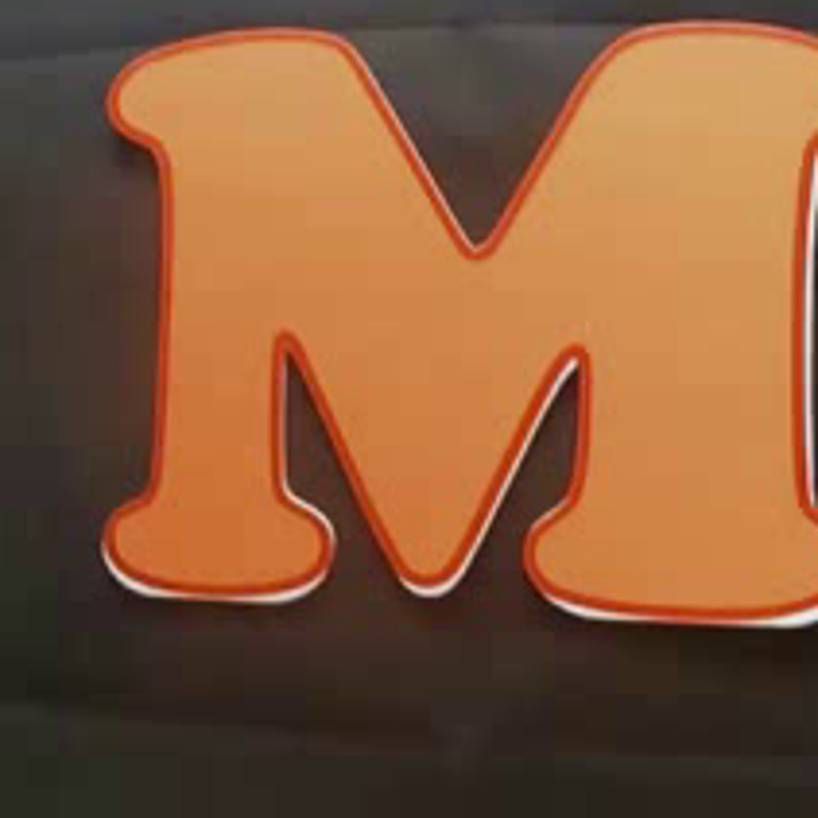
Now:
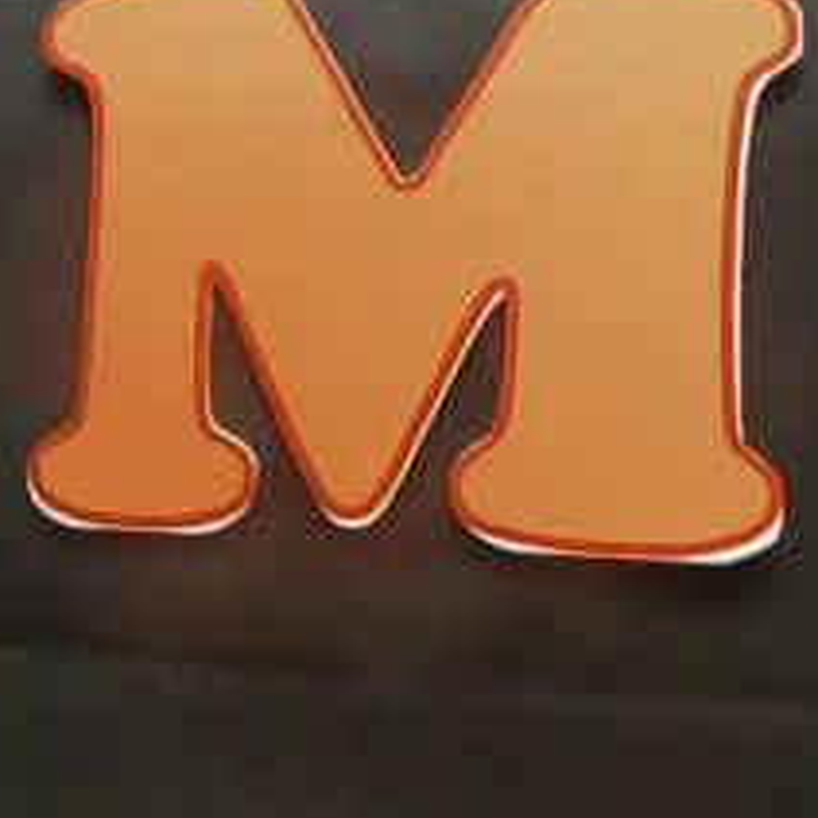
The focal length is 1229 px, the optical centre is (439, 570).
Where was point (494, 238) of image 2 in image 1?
[566, 306]
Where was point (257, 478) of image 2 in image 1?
[334, 547]
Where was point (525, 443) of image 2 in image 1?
[600, 510]
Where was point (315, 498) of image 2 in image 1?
[392, 566]
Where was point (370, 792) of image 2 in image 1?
out of view
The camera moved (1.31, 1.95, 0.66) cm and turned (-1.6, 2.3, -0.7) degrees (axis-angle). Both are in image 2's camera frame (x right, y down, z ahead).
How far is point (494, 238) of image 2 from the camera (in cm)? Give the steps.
Match in image 1: (566, 306)
Lens distortion: too large to triangulate
Estimated depth ~ 56.9 cm
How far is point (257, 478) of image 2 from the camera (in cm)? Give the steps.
Match in image 1: (334, 547)
Lens distortion: too large to triangulate
Estimated depth ~ 61.1 cm
